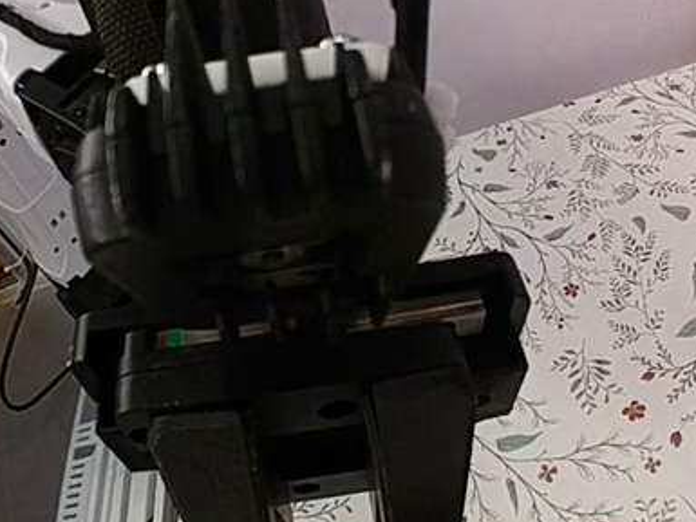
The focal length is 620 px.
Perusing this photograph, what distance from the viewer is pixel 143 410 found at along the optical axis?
112 mm

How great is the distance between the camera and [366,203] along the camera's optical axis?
5.2 cm

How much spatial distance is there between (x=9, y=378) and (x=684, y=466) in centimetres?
73.1

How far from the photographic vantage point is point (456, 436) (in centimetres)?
11.1

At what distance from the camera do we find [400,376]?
11.5cm

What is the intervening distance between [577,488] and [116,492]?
1.313 feet

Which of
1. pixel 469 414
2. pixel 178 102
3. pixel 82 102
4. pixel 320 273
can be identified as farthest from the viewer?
pixel 82 102

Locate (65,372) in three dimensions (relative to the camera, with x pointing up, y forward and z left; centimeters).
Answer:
(-13.1, 65.4, 32.5)

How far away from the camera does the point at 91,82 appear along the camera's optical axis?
0.734ft

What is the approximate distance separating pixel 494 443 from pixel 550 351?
90 millimetres

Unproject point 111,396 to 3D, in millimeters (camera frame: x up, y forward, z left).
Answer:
(-30, 127, 52)

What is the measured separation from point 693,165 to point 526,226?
0.610ft

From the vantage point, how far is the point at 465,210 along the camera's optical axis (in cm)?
61.8

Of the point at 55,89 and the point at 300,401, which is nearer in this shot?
the point at 300,401

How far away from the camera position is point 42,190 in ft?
1.472

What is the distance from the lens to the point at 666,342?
0.437 metres

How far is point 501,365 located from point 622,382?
34.7 centimetres

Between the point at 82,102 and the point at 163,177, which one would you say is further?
the point at 82,102

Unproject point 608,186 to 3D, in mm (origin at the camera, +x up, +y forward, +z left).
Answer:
(72, 567, -256)

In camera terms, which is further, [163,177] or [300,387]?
[300,387]

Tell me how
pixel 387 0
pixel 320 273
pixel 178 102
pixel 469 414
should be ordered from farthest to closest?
pixel 387 0, pixel 469 414, pixel 320 273, pixel 178 102

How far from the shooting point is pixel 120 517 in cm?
49.9

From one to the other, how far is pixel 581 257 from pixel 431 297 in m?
0.436
